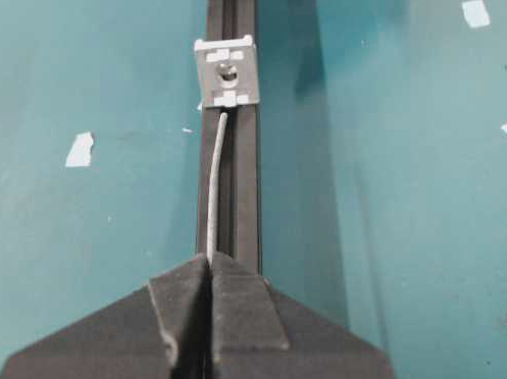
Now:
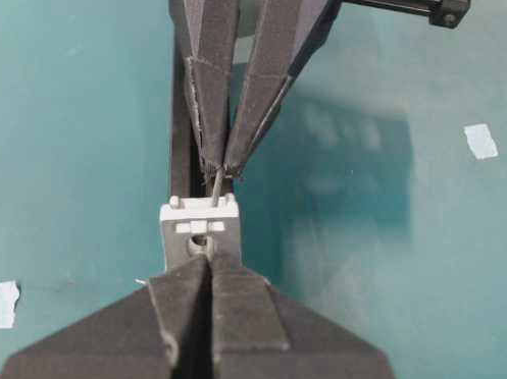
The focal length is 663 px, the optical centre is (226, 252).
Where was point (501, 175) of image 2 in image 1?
[491, 40]
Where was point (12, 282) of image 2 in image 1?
[88, 133]
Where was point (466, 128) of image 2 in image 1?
[464, 4]
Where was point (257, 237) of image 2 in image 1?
[281, 95]
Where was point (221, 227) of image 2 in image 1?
[241, 56]
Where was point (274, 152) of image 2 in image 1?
[298, 30]
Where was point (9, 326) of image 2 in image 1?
[87, 165]
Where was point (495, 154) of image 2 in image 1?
[487, 23]
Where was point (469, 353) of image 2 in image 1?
[450, 173]
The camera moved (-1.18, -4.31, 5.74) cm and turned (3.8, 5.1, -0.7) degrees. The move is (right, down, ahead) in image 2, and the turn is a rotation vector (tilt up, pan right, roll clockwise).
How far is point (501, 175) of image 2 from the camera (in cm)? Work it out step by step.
Same point in image 1: (491, 40)
Lens distortion: small
With the camera's turn undone = (491, 40) rotated by (-3.8, -5.1, 0.7) degrees = (423, 96)
Disparity in y = 96 - 175 = -79 px
Pixels from centre = 96 - 252 = -156 px
Depth = (focal length * move down - pixels from centre * move ahead) / disparity = (663 * (-4.31) - (-156) * 5.74) / (-79) = (-2857.53 - (-895.44)) / (-79) = -1962.09 / (-79) = 24.8 cm
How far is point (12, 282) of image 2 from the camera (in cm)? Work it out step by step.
Same point in image 1: (88, 133)
Lens distortion: small
With the camera's turn undone = (88, 133) rotated by (-3.8, -5.1, 0.7) degrees = (28, 174)
Disparity in y = 174 - 282 = -108 px
Pixels from centre = 174 - 252 = -78 px
Depth = (focal length * move down - pixels from centre * move ahead) / disparity = (663 * (-4.31) - (-78) * 5.74) / (-108) = (-2857.53 - (-447.72)) / (-108) = -2409.81 / (-108) = 22.3 cm
